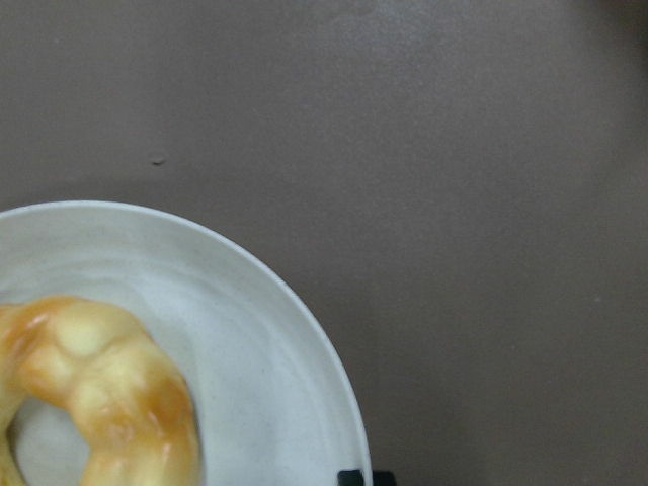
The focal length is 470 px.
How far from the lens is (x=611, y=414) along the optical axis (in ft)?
0.526

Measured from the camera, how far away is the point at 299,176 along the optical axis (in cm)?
17.1

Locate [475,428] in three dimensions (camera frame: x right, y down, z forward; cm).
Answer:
(5.3, 6.6, 16.4)

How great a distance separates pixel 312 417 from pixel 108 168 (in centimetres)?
11.8

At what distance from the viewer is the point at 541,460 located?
162 mm

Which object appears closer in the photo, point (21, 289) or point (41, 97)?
point (21, 289)

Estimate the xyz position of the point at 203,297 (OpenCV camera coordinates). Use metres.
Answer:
(-0.042, 0.019, 0.161)

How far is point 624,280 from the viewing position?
161 mm

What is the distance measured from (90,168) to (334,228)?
9.6 centimetres

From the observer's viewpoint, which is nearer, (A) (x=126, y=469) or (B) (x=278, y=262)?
(A) (x=126, y=469)

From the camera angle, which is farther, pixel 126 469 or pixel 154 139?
pixel 154 139

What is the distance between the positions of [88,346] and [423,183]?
12.4 cm

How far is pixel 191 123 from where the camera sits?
0.575 ft

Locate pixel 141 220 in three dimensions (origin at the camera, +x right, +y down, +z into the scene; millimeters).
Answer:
(-61, -7, 155)

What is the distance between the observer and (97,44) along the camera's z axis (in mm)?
179

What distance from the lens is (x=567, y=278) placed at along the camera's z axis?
0.535ft

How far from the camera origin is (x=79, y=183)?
0.178m

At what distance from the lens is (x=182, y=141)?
175 mm

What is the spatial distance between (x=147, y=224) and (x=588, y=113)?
0.157m

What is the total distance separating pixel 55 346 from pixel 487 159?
15.6cm

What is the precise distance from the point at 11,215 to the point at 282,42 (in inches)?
4.34
